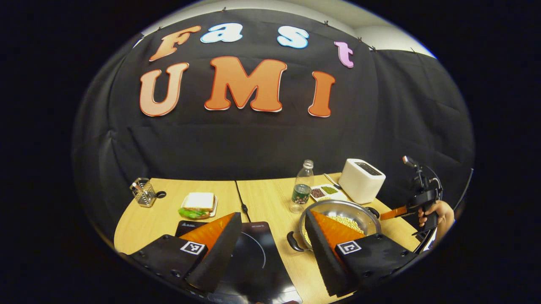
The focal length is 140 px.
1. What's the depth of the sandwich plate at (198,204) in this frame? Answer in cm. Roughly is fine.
40 cm
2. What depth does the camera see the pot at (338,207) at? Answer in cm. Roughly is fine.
40 cm
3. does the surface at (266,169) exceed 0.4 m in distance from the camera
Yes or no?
yes
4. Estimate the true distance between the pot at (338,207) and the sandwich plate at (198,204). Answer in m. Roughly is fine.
0.49 m
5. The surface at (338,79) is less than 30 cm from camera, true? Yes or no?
no
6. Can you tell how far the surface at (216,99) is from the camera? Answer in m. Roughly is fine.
0.53 m
